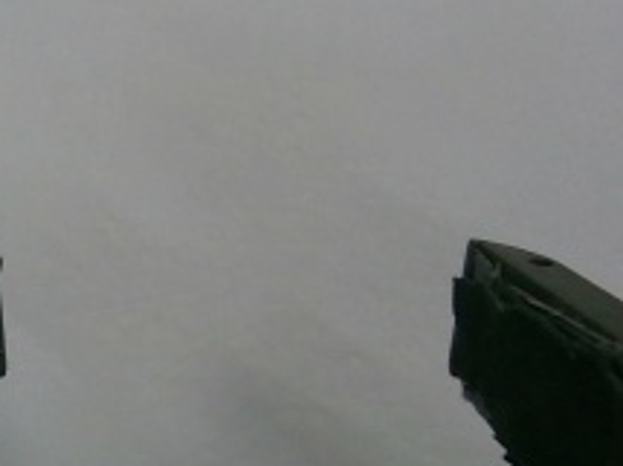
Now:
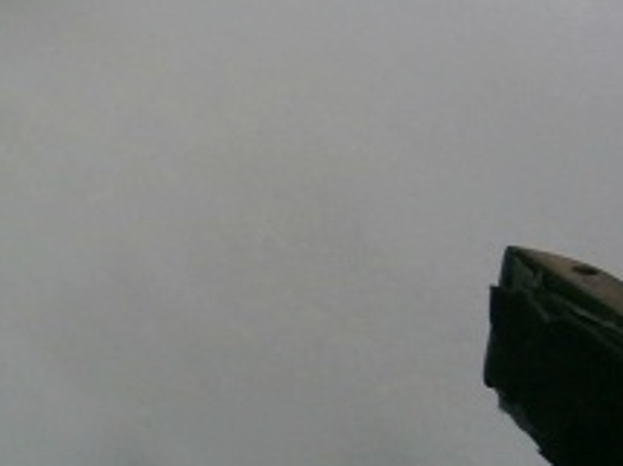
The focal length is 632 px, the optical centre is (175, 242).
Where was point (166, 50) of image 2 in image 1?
out of view
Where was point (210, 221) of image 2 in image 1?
[20, 208]
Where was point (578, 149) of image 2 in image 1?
[509, 63]
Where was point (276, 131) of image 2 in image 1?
[114, 71]
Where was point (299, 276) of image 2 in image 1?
[135, 278]
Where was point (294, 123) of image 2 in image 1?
[137, 56]
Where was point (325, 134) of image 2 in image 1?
[178, 69]
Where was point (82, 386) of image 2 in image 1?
out of view
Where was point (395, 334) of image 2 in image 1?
[260, 352]
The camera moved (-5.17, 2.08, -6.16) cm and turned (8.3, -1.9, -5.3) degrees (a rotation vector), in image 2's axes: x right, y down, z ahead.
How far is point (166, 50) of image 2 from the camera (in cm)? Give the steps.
In image 1: out of view, so can't triangulate
Depth ≈ 30.1 cm
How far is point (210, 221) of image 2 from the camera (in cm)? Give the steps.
In image 1: (20, 208)
Lens distortion: small
With the camera's turn undone = (20, 208) rotated by (-8.3, 1.9, 5.3) degrees = (41, 286)
Disparity in x = 41 − 210 = -169 px
Pixels from centre = 41 − 175 = -134 px
Depth = (focal length × move right − pixels from centre × move ahead) ÷ disparity = (632 × (-5.17) − (-134) × (-6.16)) ÷ (-169) = (-3267.44 − 825.44) ÷ (-169) = -4092.88 ÷ (-169) = 24.2 cm
